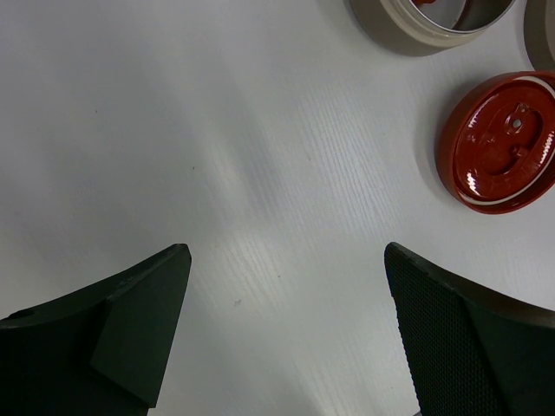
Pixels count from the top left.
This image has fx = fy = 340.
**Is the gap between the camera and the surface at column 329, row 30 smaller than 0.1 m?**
no

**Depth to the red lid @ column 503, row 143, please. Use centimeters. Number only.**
28.4

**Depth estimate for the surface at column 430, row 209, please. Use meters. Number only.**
0.296

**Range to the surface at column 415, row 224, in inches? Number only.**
11.6

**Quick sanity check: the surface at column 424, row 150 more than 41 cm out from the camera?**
no

